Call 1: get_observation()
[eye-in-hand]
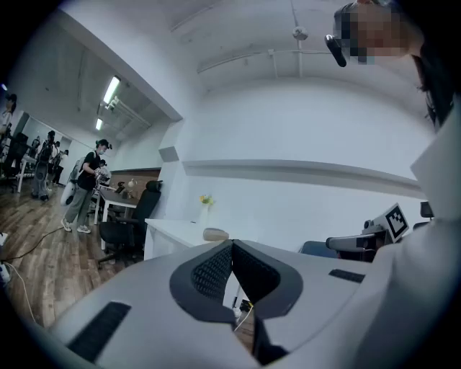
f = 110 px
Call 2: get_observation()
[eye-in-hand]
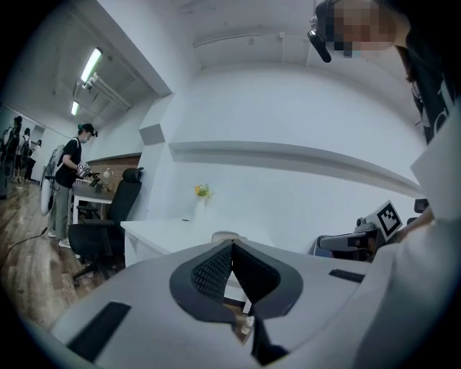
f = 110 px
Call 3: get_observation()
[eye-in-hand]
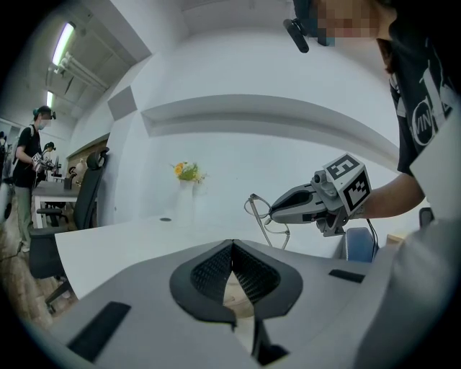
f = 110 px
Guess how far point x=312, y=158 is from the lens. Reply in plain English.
The z-distance from the camera to point x=312, y=158 is 55.6 cm.

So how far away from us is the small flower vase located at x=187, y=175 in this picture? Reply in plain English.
The small flower vase located at x=187, y=175 lies at roughly 51.6 cm from the camera.

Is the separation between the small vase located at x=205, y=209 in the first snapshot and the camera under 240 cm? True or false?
true

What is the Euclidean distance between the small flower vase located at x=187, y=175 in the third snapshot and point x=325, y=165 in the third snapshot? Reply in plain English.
Point x=325, y=165 in the third snapshot lies at a distance from the small flower vase located at x=187, y=175 in the third snapshot of about 52.8 cm.

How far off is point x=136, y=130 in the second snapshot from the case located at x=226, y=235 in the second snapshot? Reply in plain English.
A string stretched from the case located at x=226, y=235 in the second snapshot to point x=136, y=130 in the second snapshot would measure 222.4 cm.

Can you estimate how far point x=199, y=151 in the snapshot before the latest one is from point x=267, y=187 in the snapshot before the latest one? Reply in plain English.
Taking depth into account, point x=267, y=187 in the snapshot before the latest one and point x=199, y=151 in the snapshot before the latest one are 78.5 cm apart.

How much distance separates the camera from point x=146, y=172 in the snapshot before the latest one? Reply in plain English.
Relative to the camera, point x=146, y=172 in the snapshot before the latest one sits at a depth of 100.8 cm.

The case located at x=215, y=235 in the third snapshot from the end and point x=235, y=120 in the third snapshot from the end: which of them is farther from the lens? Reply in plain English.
Seen from the camera, of the case located at x=215, y=235 in the third snapshot from the end and point x=235, y=120 in the third snapshot from the end the further one is point x=235, y=120 in the third snapshot from the end.

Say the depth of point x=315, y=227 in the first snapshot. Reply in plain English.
The depth of point x=315, y=227 in the first snapshot is 78.6 cm.

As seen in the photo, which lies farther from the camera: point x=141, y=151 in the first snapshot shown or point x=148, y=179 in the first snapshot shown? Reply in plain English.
From the camera's viewpoint, the farther of point x=141, y=151 in the first snapshot shown and point x=148, y=179 in the first snapshot shown is point x=141, y=151 in the first snapshot shown.

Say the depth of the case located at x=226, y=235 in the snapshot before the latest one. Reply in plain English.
The distance between the lens and the case located at x=226, y=235 in the snapshot before the latest one is 48.3 cm.

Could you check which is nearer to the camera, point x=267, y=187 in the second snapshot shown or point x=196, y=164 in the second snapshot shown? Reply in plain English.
Measured from the camera, the closer of point x=267, y=187 in the second snapshot shown and point x=196, y=164 in the second snapshot shown is point x=267, y=187 in the second snapshot shown.

